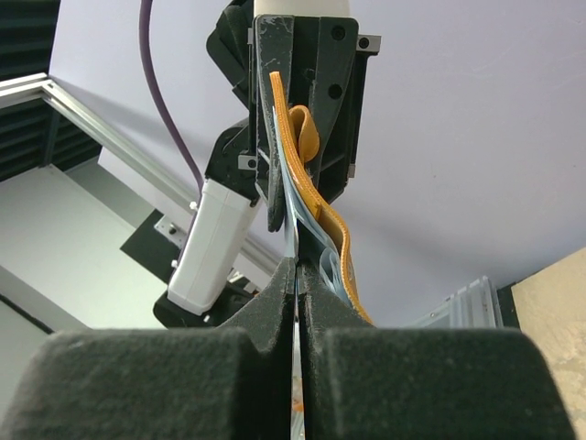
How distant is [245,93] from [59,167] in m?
3.589

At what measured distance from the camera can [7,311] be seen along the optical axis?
8.338 feet

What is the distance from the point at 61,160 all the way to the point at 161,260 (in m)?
2.660

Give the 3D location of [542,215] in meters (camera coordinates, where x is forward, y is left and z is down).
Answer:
(0.574, -0.393, -0.015)

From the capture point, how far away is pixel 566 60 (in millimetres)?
459

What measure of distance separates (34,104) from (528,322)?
3.289 m

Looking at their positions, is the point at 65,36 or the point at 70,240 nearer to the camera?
the point at 65,36

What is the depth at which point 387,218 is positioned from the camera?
2.207 feet

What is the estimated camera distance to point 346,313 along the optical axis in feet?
0.284

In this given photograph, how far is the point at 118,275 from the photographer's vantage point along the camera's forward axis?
280.9 centimetres

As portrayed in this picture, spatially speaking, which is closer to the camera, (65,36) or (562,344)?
(562,344)

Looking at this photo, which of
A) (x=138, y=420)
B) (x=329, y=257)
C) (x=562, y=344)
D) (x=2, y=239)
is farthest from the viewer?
(x=2, y=239)

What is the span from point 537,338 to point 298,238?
521 millimetres

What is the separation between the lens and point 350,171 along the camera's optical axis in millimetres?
242

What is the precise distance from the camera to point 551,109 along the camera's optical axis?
0.493 meters

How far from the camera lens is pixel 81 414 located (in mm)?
30

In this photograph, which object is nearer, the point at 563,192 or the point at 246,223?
the point at 246,223

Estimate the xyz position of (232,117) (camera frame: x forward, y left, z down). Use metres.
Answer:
(0.657, 0.122, -0.196)

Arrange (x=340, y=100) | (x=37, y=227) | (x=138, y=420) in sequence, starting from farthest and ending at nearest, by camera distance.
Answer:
(x=37, y=227) > (x=340, y=100) > (x=138, y=420)

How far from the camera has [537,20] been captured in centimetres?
44.8

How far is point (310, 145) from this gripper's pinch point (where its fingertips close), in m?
0.061

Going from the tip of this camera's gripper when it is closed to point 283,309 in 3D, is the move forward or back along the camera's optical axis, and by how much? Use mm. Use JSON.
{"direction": "back", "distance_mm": 59}

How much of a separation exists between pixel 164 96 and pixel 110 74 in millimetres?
121

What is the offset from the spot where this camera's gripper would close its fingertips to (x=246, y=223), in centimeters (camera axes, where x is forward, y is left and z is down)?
(23.0, 5.4, -1.8)

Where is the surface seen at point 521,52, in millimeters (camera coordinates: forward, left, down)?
(470, -295, -228)

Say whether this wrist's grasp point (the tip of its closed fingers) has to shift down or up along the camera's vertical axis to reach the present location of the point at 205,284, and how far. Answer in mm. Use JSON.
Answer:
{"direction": "down", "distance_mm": 53}

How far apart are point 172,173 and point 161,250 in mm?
532
